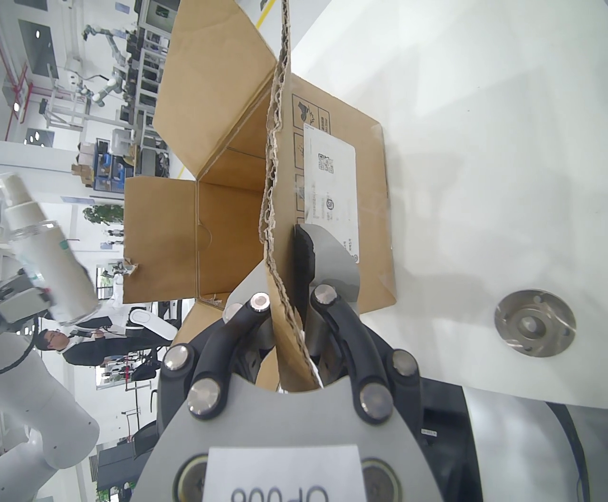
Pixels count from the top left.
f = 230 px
How distant is the point at [289, 340] from the point at [56, 200], in metres? Digits only.
6.889
Work out how far the round metal disc @ [533, 330] is from the camera's viewpoint. I need it in metres. Digits only.
0.169
Which sits further from the lens, the point at [252, 324] or the point at [168, 32]?
point at [168, 32]
how far between the point at [142, 239] and the round metal disc @ [533, 330]
I need it in metres. Digits only.
0.510
Let me know the depth of the point at [452, 226]. I need it in metres. Digits only.
0.229
